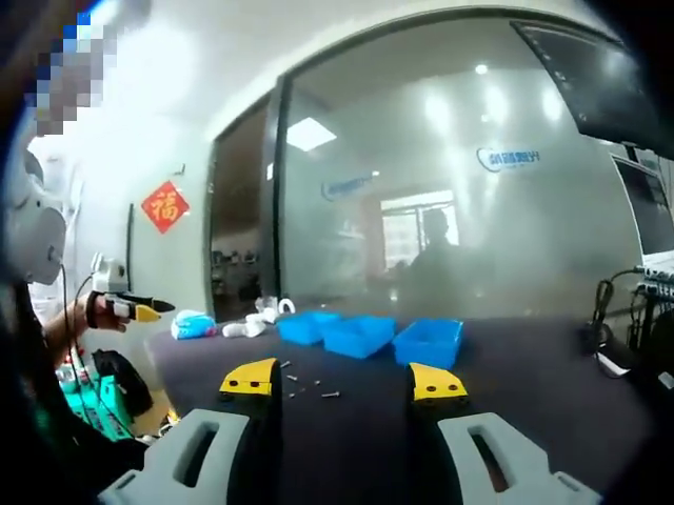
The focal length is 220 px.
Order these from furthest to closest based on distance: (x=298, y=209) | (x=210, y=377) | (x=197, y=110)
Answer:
(x=197, y=110) → (x=298, y=209) → (x=210, y=377)

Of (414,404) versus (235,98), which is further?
(235,98)

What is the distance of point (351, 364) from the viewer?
400mm

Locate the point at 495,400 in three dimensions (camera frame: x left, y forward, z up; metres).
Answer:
(-0.197, 0.205, -0.189)

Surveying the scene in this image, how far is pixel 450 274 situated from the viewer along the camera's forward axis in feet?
2.207

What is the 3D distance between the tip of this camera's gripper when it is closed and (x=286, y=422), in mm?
195

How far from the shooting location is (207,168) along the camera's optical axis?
1.593 m

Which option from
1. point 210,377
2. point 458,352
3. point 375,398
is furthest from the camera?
point 458,352

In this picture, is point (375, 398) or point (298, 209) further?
point (298, 209)

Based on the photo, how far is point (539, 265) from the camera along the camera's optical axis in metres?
0.505

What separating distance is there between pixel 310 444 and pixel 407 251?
2.182ft

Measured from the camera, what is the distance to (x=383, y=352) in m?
0.452

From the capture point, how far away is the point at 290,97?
1.100 meters

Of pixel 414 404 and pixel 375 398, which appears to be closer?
pixel 414 404

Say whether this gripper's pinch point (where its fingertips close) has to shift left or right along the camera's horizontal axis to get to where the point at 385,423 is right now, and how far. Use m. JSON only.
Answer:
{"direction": "right", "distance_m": 0.034}

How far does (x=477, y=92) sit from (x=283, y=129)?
1037mm

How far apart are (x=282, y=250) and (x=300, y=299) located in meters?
0.263

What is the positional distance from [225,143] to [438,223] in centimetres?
186.4

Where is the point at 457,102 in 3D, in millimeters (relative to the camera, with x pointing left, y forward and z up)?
(-409, 607, 588)

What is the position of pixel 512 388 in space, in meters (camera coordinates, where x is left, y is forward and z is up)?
(-0.237, 0.216, -0.187)

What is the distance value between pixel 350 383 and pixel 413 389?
28.6 centimetres

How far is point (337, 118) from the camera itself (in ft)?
2.966

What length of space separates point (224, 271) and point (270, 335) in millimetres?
1212

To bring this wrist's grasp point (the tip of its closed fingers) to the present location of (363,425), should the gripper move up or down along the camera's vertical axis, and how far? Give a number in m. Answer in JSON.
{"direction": "down", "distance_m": 0.145}

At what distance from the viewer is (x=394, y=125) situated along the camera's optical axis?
75.6 centimetres

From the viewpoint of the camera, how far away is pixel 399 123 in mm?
744

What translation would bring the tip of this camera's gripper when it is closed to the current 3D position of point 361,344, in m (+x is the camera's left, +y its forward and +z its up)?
(-0.016, 0.302, -0.118)
